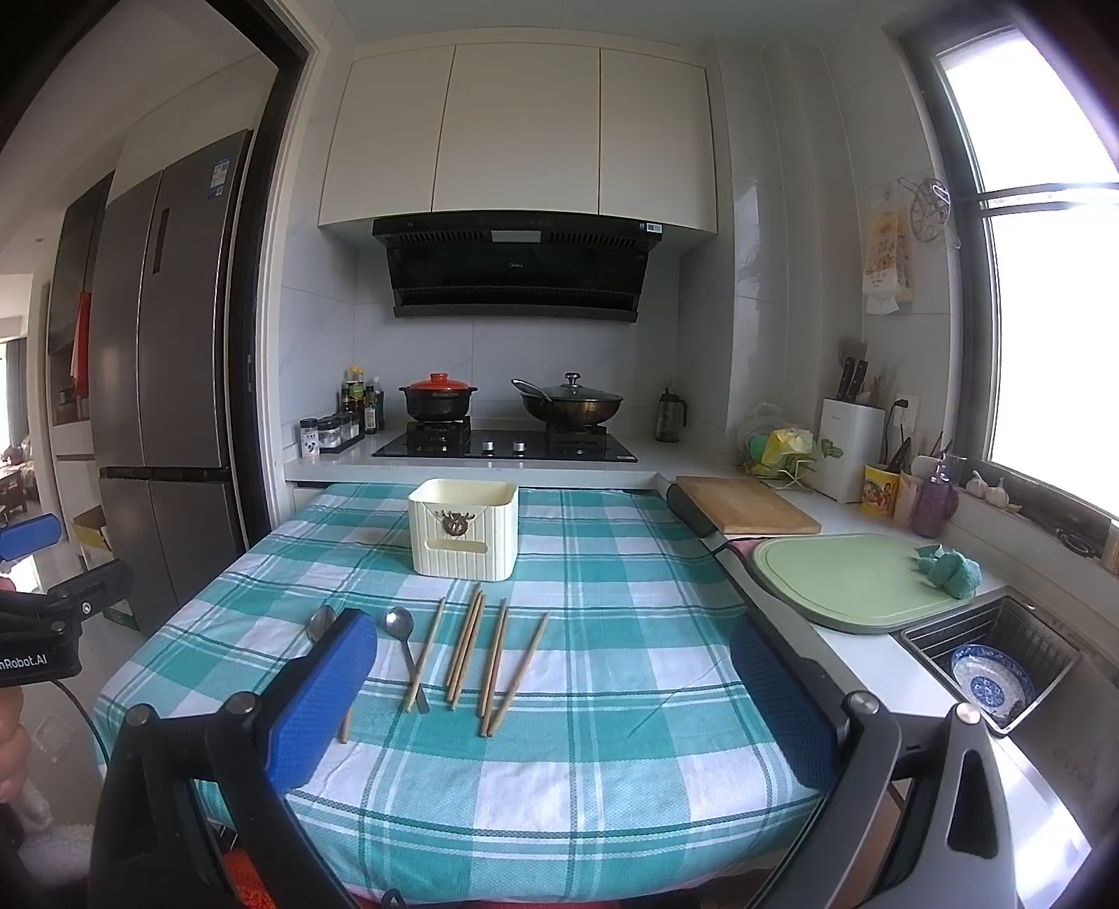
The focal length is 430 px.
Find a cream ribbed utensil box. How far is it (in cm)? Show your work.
Position in the image: (464, 522)
Opposite edges: (409, 528), (517, 531)
Span in pixels = sqrt((517 - 409)^2 + (531 - 528)^2) = 108 px
True span ≈ 17.0 cm
Depth = focal length * true span / span in pixels = 430 * 17.0 / 108 = 67.7 cm
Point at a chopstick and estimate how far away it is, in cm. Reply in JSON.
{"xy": [413, 689], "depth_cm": 40.6}
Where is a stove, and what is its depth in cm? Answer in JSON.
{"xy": [425, 440], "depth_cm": 132.0}
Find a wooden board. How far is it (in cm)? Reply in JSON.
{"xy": [740, 506], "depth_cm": 80.7}
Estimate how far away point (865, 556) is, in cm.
57.4
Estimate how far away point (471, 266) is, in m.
1.369
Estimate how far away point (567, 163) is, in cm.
103.3
